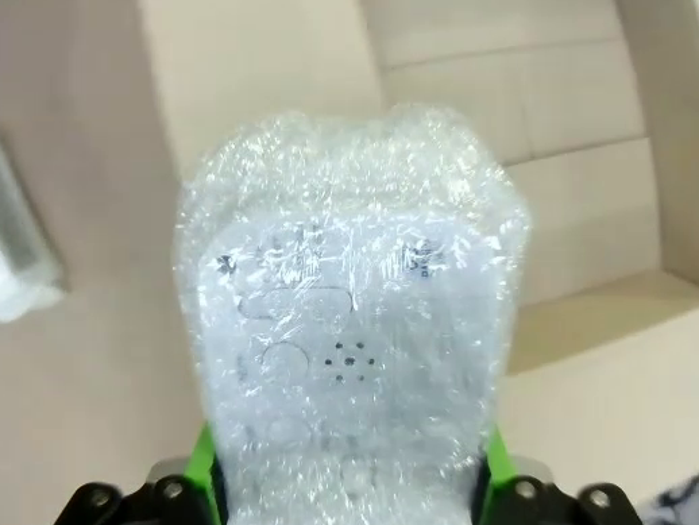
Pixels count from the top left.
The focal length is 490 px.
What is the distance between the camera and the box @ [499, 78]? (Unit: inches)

approx. 14.5 inches

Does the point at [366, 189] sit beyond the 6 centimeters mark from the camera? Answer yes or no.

yes

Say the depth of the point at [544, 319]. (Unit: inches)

approx. 15.1 inches

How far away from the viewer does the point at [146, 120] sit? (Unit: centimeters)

approx. 36.6 centimeters

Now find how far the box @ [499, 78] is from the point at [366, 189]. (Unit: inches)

approx. 12.9 inches

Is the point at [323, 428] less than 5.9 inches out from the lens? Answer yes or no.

yes

